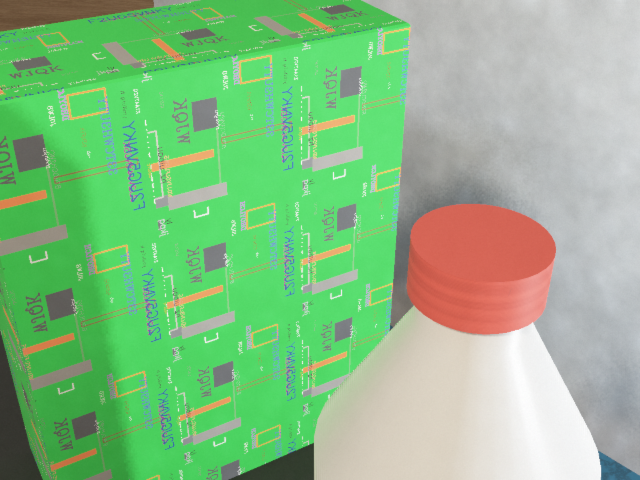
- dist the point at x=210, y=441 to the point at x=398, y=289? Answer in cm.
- roughly 78.8 centimetres
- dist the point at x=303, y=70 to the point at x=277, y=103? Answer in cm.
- roughly 1.4 centimetres
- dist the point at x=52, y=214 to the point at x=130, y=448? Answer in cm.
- roughly 11.3 centimetres
